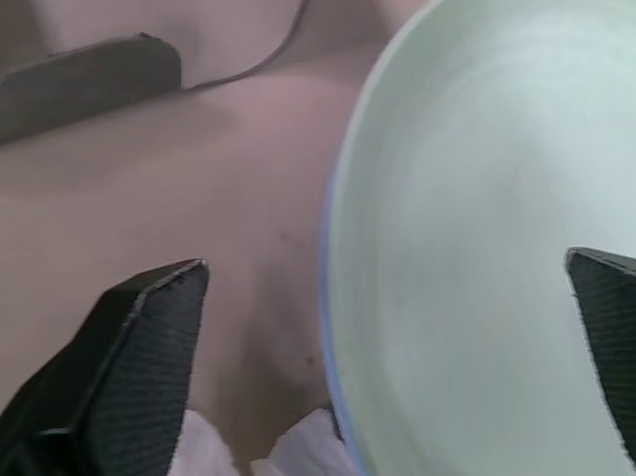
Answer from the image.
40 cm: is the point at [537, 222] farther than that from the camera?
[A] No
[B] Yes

A

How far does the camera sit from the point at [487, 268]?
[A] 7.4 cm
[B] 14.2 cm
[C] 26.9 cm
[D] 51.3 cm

B

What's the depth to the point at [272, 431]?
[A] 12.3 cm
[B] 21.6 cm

A

